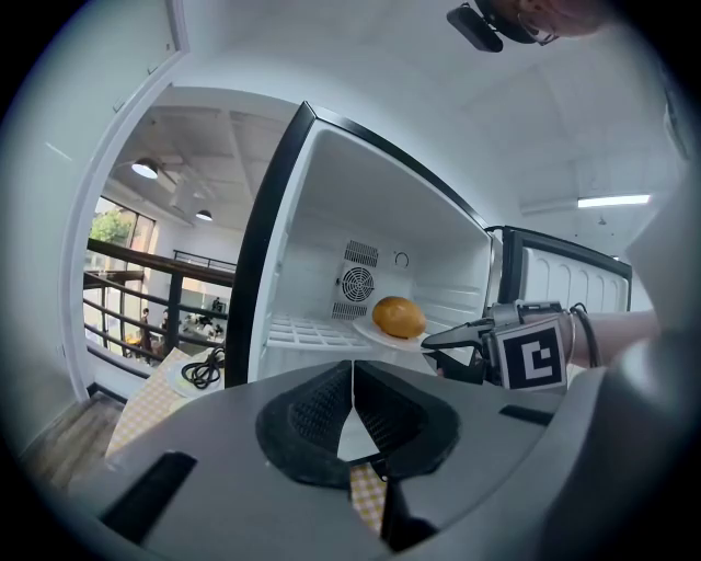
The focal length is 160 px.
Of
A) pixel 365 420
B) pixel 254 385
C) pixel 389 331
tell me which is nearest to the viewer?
pixel 254 385

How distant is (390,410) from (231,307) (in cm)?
13.4

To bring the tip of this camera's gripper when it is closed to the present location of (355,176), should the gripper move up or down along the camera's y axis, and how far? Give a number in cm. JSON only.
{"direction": "up", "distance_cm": 19.8}

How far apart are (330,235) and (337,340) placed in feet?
0.752

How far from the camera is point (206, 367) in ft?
0.983

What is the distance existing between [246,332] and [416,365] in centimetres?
40.1

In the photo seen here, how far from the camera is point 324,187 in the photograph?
244 mm

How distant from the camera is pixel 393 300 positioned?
0.283 m

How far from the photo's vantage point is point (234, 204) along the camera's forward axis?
331.3 cm

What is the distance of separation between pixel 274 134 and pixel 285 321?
3199 millimetres

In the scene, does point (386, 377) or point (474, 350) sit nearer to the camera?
point (386, 377)

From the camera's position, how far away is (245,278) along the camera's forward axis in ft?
0.396

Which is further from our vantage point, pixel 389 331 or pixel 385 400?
pixel 389 331

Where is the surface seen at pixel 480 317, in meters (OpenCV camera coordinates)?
(0.258, 0.075, 0.280)

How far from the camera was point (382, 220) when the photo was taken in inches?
12.93

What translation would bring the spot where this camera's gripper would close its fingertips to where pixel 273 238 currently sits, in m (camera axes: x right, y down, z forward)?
(-0.073, -0.088, 0.018)

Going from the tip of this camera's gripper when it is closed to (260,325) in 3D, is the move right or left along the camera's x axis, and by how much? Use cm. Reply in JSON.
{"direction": "left", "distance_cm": 8.4}

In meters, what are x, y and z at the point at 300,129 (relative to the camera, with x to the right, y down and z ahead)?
(-0.051, -0.150, 0.127)

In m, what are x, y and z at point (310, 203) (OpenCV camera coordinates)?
(-0.080, -0.150, 0.300)

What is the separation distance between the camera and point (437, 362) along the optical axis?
0.703ft

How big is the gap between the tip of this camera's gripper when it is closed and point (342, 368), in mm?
19

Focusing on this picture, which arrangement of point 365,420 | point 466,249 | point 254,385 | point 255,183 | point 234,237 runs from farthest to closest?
point 234,237 > point 255,183 > point 466,249 > point 365,420 > point 254,385

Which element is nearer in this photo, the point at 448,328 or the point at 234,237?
the point at 448,328

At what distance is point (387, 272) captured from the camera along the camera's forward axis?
16.72 inches

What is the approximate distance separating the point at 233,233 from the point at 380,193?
5.011 meters

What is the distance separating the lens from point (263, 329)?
0.130 m

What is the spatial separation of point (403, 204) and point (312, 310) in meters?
0.275
